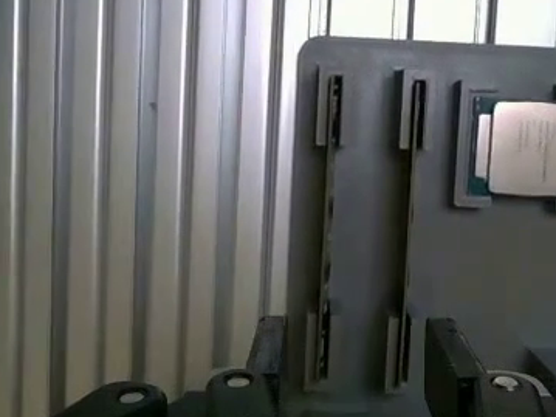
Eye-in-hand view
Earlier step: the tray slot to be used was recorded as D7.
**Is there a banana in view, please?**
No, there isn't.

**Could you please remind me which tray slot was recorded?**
Slot D7.

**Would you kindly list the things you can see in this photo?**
I can see a ridged metal surface, a grey plate with raised holders, two thin upright boards, a processor and black gripper fingers.

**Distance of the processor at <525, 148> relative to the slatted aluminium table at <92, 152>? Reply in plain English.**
Straight-line distance, the slatted aluminium table at <92, 152> to the processor at <525, 148>: 0.201 metres.

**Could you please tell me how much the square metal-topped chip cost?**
Sorry, the photo can't show its price.

